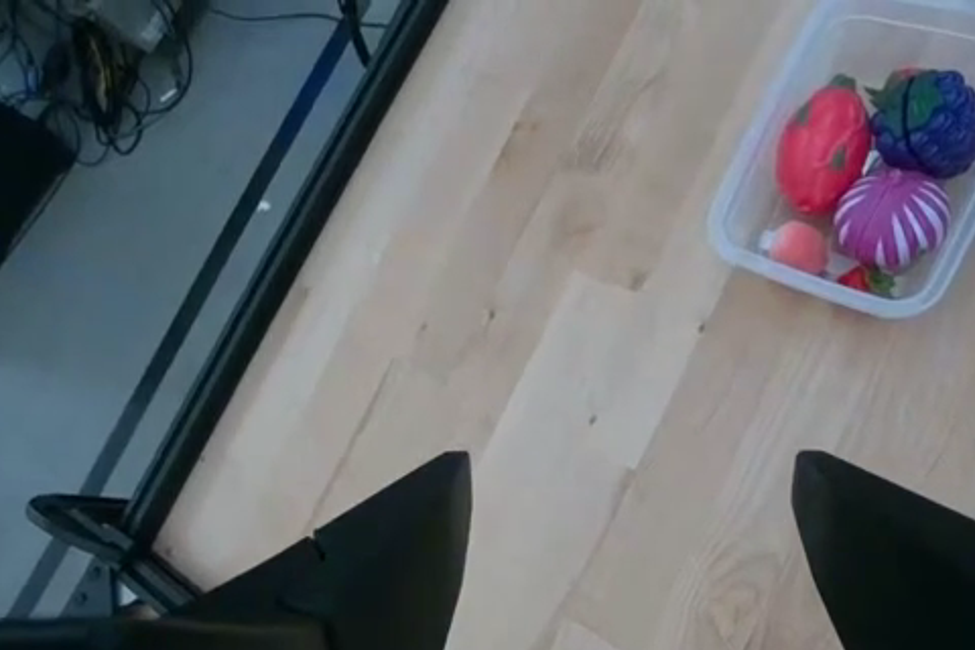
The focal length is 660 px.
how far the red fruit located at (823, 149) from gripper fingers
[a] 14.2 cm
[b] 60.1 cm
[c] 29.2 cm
c

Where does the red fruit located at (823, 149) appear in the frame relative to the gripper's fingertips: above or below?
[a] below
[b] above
b

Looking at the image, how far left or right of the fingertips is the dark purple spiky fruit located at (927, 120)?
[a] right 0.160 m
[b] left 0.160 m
a

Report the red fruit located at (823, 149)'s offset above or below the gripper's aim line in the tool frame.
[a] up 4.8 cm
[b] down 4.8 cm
a

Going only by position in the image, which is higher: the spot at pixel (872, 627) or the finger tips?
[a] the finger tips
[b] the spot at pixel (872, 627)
a

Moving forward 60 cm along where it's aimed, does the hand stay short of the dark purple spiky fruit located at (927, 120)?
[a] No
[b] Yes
a

